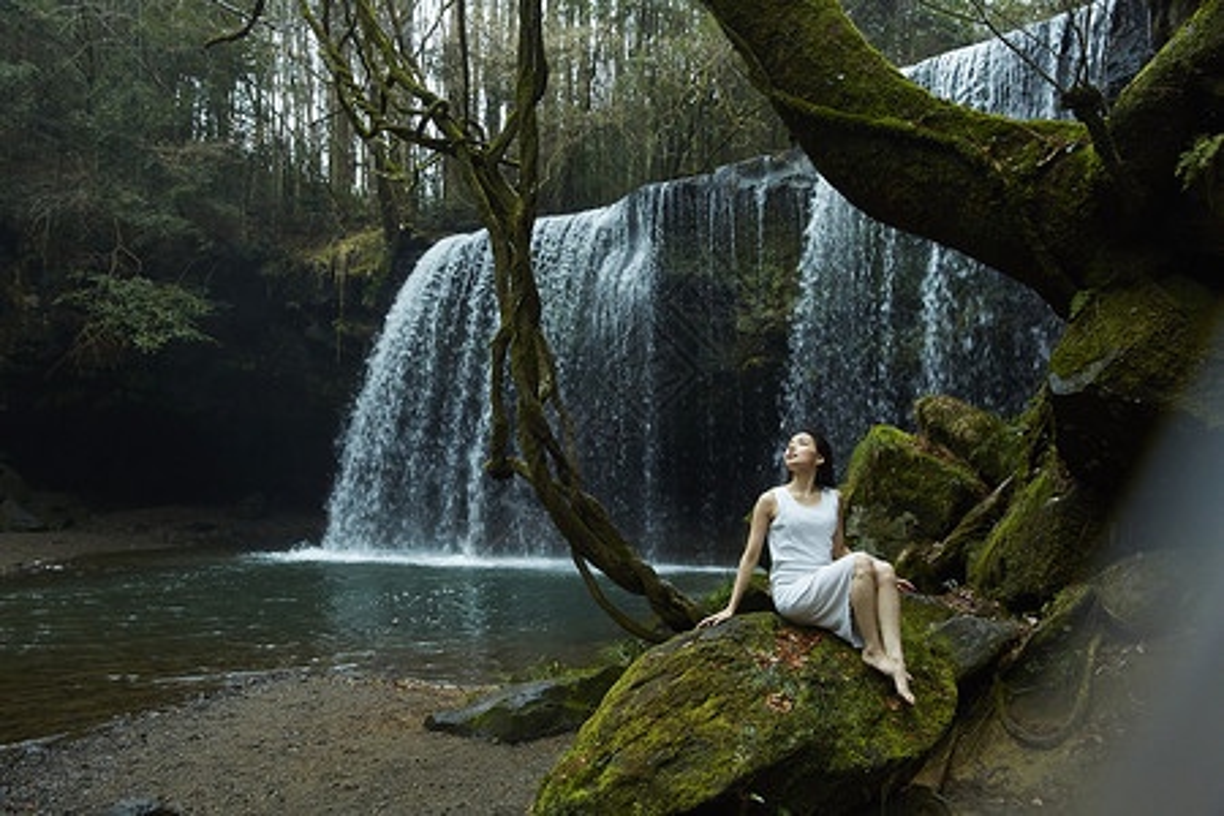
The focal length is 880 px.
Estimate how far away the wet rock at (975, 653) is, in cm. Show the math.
Edge pixels: (950, 668), (1019, 623)
Physical size: about 35.3 cm
Size in the image = sqrt((1019 - 950)^2 + (668 - 623)^2) = 82 px
Depth = focal length * physical size / size in the image = 880 * 35.3 / 82 = 378.8 cm
